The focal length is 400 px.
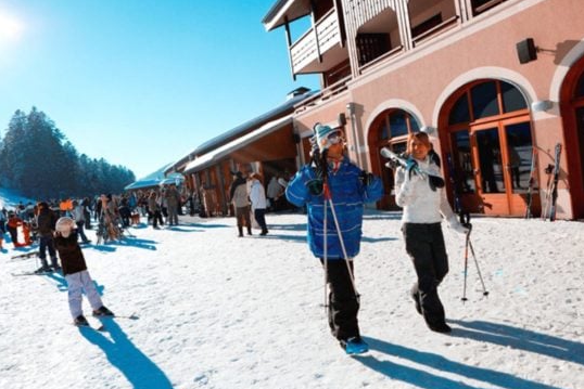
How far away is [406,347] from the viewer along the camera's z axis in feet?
10.5

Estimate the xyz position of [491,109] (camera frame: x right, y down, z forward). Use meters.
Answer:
(4.44, -1.89, 8.76)

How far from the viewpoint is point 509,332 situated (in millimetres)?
3230

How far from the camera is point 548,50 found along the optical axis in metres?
7.17

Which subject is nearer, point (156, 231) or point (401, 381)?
point (401, 381)

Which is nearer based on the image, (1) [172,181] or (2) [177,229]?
(2) [177,229]

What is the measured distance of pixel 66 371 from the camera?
147 inches

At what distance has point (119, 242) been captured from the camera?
13.9m

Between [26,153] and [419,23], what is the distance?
6708 centimetres

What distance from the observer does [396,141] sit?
11778 mm

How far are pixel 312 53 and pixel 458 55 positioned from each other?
8.52 metres

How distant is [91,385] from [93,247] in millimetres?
11165

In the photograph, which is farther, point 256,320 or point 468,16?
point 468,16

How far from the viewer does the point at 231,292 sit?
5578 millimetres

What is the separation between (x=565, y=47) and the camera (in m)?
6.89

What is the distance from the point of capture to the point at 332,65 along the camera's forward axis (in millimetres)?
17547

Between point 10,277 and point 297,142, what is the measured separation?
37.5ft

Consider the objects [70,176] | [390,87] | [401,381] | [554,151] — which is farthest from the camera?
[70,176]

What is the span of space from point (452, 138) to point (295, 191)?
7841mm

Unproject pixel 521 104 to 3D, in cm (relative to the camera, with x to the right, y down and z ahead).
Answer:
(475, -187, 810)

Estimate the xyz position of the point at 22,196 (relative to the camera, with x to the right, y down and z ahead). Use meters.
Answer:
(-42.70, 0.31, 65.15)

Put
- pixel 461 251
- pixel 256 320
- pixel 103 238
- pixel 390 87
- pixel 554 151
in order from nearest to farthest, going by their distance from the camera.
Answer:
1. pixel 256 320
2. pixel 461 251
3. pixel 554 151
4. pixel 390 87
5. pixel 103 238

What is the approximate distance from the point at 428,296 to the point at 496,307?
0.94 m
